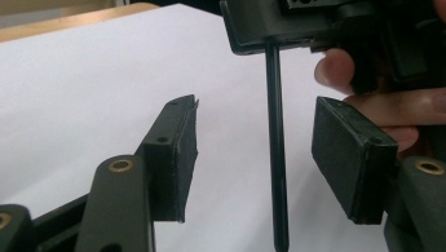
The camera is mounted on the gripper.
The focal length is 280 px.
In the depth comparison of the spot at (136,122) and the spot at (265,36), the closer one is the spot at (265,36).
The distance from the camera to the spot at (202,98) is 30.7 centimetres.
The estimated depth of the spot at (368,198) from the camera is 7.7 centimetres.
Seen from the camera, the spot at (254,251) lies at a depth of 17.6 centimetres.
